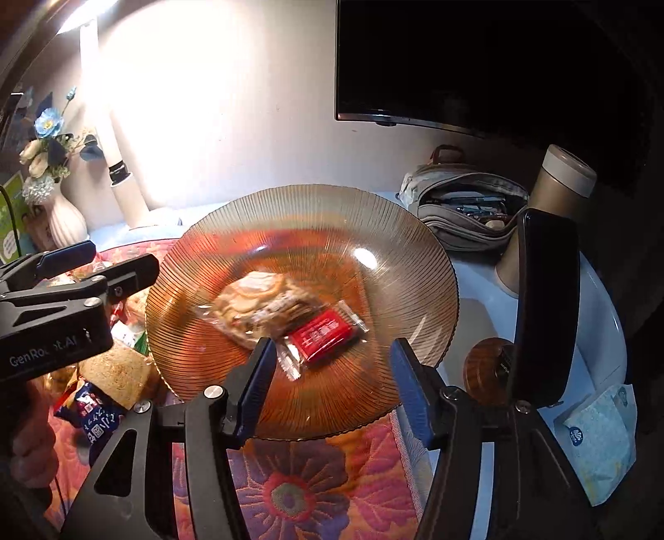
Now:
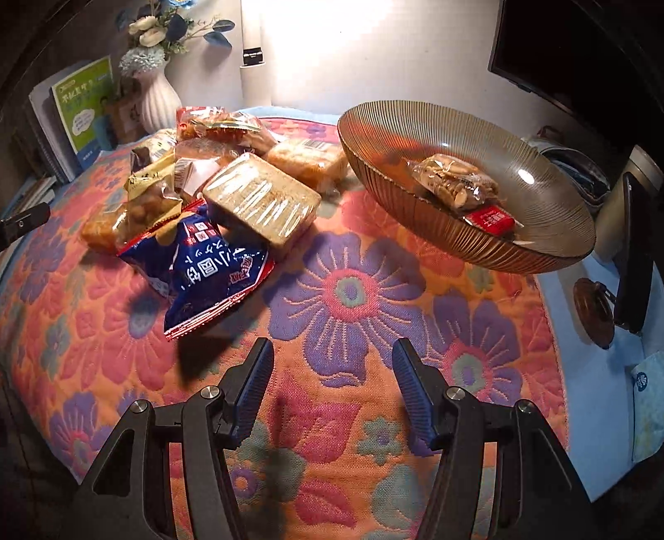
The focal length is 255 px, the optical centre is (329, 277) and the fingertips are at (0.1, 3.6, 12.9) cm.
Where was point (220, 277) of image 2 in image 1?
[107, 434]
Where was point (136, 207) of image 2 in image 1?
[54, 371]
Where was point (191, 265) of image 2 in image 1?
[88, 431]
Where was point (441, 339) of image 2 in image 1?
[261, 472]
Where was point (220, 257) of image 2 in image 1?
[103, 422]
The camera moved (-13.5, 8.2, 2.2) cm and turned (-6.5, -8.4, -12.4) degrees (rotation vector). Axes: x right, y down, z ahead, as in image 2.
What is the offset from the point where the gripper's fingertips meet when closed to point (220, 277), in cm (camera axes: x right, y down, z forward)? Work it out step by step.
Match in image 1: (107, 434)
Lens distortion: too large to triangulate
Depth by eye ≈ 14.8 cm
Right of the camera ≈ -6.8 cm
Down from the camera ≈ 0.0 cm
Offset = (right, down, depth) - fingertips = (-6.8, 0.0, 14.8) - (0.1, 3.6, 12.9) = (-6.9, -3.6, 1.9) cm
If I closed now, would that point be between the fingertips? no
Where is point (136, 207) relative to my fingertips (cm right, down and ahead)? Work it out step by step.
Match in image 1: (54, 371)
Lens distortion: too large to triangulate
Depth by eye ≈ 17.0 cm
Right of the camera ≈ -16.9 cm
Down from the camera ≈ -6.1 cm
Offset = (right, down, depth) - fingertips = (-16.9, -6.1, 17.0) - (0.1, 3.6, 12.9) = (-17.0, -9.7, 4.1) cm
If I closed now, would that point be between the fingertips? no
